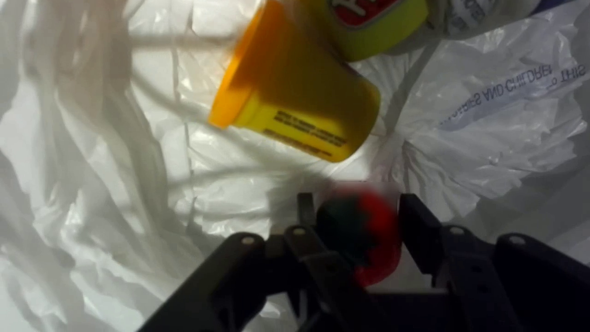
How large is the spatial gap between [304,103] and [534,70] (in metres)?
0.11

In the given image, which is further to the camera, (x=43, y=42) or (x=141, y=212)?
(x=141, y=212)

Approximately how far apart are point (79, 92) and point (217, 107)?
0.05 m

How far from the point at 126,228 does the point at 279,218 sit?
0.247ft

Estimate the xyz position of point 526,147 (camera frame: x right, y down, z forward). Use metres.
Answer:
(0.113, -0.010, 0.166)

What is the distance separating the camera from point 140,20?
0.463 feet

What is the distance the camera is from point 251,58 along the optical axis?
0.11 meters

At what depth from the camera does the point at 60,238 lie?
14.5 cm

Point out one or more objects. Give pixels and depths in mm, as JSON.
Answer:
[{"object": "small red ball", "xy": [382, 230], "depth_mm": 148}]

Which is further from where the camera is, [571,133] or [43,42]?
[571,133]

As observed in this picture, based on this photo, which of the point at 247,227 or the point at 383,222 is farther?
the point at 247,227

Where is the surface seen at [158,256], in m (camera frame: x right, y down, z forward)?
(-0.067, 0.043, 0.164)

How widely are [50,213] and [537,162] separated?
0.22 m

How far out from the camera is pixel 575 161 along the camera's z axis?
0.17 metres

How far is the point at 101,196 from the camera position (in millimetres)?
151

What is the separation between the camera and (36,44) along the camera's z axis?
0.352 feet

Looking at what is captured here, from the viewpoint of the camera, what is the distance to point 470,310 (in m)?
0.08

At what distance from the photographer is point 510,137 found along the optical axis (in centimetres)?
16.4
